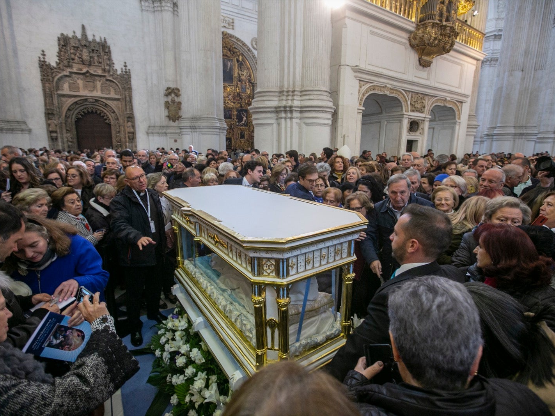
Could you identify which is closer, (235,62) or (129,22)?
(129,22)

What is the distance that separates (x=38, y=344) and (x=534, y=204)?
11.4 ft

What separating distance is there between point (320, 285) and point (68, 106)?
620 inches

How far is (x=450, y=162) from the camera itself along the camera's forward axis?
204 inches

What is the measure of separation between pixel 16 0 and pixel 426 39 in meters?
16.0

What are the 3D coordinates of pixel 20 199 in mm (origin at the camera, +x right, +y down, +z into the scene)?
(-2085, -72, 2294)

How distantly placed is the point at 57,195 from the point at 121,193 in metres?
0.52

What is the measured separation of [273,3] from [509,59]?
13258 mm

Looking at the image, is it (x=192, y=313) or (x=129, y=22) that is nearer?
(x=192, y=313)

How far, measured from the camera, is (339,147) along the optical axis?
9098 mm

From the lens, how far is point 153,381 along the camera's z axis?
239 cm

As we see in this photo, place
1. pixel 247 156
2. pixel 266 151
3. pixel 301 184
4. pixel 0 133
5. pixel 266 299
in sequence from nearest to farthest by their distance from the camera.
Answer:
pixel 266 299 < pixel 301 184 < pixel 247 156 < pixel 266 151 < pixel 0 133

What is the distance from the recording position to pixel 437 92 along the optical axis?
38.5 ft

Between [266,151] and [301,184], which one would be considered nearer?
[301,184]

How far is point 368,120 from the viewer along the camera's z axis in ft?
40.4

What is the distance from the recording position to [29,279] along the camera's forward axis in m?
1.81

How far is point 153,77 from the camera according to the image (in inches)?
552

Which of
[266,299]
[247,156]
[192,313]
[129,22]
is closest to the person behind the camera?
[266,299]

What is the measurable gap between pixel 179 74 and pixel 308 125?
29.5ft

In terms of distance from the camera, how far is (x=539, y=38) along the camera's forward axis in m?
13.4

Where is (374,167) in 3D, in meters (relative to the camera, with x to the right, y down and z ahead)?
(1.63, -0.68, 4.79)

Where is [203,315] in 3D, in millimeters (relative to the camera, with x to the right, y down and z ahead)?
(-630, 912, 2398)

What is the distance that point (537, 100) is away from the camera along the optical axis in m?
14.1
